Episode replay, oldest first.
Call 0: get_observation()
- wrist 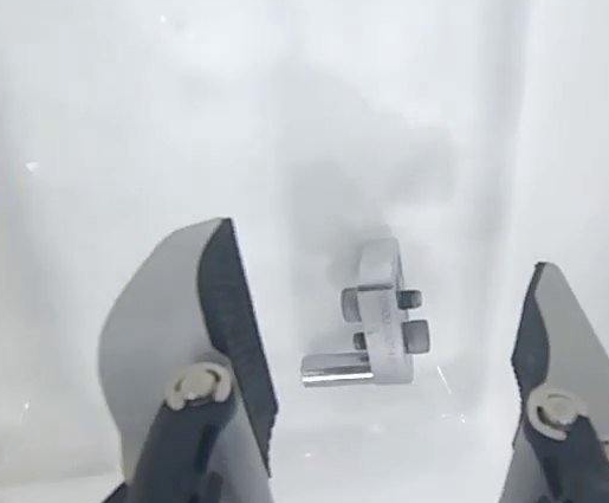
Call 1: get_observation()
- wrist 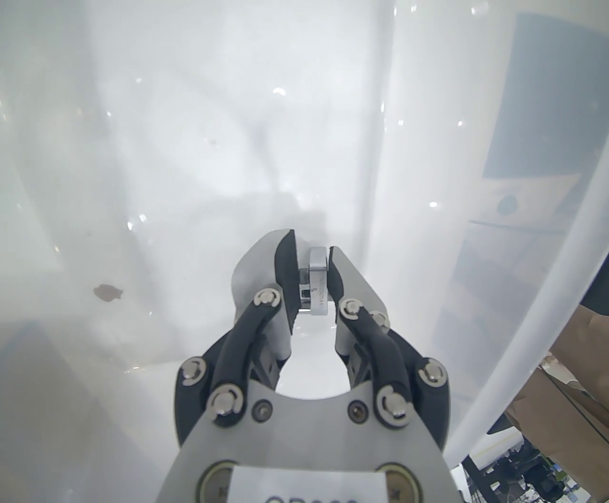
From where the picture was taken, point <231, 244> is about 0.13 meters away.
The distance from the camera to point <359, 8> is 0.09 meters.
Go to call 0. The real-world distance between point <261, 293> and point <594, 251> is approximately 0.11 meters.
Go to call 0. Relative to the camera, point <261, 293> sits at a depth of 0.17 meters.
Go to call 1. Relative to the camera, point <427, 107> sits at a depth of 0.12 meters.
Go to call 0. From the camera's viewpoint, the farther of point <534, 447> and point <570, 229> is point <570, 229>.
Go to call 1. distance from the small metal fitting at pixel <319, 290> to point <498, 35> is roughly 0.18 meters
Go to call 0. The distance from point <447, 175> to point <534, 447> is 0.09 meters.
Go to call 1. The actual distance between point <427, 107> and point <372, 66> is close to 0.04 meters.
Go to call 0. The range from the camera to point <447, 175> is 0.16 meters.
